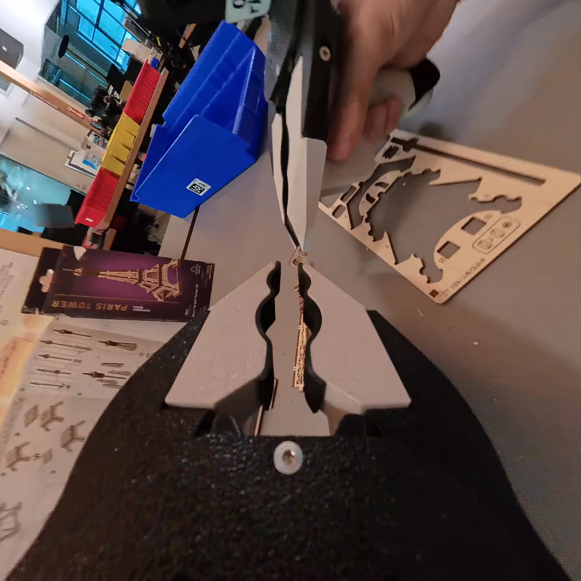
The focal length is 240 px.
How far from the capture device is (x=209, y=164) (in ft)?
1.286

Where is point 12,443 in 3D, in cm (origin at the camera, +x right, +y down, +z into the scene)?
(-31.0, 17.1, 27.2)

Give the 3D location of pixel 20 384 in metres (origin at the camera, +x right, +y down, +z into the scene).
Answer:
(-0.313, 0.109, 0.282)

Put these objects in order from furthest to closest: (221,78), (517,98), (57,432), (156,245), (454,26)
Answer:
1. (156,245)
2. (221,78)
3. (57,432)
4. (454,26)
5. (517,98)

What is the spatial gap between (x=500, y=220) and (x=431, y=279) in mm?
48

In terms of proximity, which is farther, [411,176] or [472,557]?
[411,176]

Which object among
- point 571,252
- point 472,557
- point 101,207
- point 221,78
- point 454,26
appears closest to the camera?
point 472,557

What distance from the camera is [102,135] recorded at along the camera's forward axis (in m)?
2.060

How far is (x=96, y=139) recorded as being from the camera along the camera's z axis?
1.845 metres

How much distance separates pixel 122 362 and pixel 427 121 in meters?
0.425

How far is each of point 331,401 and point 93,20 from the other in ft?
27.240

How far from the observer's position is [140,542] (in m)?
0.040

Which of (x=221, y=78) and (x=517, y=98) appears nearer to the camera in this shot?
(x=517, y=98)

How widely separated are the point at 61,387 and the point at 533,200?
1.555 ft

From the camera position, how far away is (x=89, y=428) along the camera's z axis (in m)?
0.304

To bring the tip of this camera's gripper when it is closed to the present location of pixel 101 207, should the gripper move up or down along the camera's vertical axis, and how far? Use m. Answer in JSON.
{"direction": "up", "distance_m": 0.467}

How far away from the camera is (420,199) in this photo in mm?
181

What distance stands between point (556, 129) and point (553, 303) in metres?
0.102

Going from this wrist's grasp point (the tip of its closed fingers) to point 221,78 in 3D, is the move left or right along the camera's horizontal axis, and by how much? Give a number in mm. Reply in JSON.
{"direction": "left", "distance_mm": 127}

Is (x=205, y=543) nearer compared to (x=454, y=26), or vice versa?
(x=205, y=543)

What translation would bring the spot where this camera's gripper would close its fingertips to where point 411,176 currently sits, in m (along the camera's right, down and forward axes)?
(0.095, -0.075, 0.039)

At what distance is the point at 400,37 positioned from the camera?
13.7 cm

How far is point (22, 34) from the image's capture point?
181.61 inches

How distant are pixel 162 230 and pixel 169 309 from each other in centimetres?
344.5

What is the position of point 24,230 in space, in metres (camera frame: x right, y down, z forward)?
(-4.160, -0.939, 3.810)

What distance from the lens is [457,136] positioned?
17.6 centimetres

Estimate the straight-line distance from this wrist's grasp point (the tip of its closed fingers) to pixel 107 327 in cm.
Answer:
31.2
